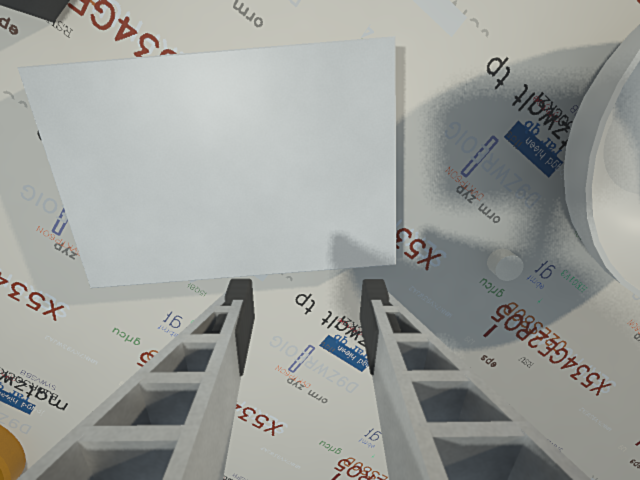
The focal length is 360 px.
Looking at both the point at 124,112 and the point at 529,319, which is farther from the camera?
the point at 529,319

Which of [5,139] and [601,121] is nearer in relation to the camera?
[601,121]

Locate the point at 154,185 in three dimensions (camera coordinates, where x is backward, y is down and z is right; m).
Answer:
(-0.209, -0.032, -0.096)

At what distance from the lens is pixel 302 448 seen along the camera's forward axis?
322 mm

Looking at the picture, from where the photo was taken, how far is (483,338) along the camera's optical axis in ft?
0.938

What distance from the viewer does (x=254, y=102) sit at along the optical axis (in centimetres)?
19.5

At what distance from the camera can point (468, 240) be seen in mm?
257

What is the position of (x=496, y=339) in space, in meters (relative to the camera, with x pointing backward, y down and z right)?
(-0.286, 0.079, 0.140)

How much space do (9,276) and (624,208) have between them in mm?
433

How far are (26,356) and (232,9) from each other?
297 millimetres

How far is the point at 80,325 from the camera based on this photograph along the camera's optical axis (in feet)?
0.900

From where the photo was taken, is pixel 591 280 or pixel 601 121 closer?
pixel 601 121

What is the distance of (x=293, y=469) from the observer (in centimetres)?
33.1

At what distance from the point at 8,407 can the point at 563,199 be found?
1.515ft

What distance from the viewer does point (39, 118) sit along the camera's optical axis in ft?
0.640

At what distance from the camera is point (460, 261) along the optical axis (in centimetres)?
26.2
